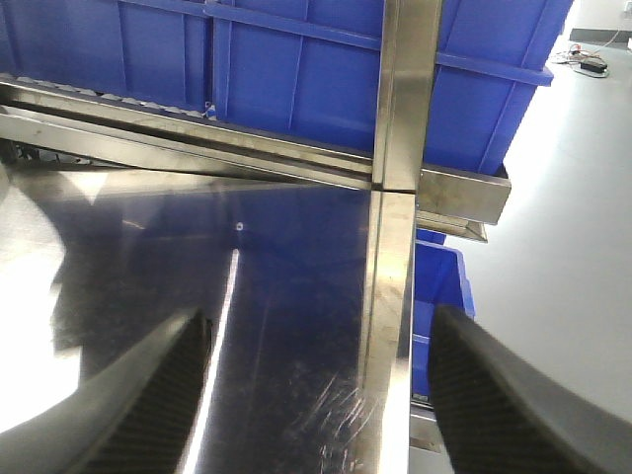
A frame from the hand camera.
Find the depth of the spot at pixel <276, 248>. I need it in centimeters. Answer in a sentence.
Relative to the camera, the spot at pixel <276, 248> sits at a depth of 54.7 centimeters.
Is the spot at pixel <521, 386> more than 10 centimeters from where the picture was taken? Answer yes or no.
no
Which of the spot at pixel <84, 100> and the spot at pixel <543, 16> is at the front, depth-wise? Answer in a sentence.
In the depth comparison of the spot at pixel <84, 100> and the spot at pixel <543, 16>, the closer one is the spot at pixel <543, 16>.
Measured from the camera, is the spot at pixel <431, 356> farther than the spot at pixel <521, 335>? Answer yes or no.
no
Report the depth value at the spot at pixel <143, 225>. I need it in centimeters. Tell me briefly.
The spot at pixel <143, 225> sits 58.1 centimeters from the camera.
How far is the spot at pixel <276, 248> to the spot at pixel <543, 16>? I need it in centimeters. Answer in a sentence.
The distance separating the spot at pixel <276, 248> and the spot at pixel <543, 16> is roughly 43.7 centimeters.
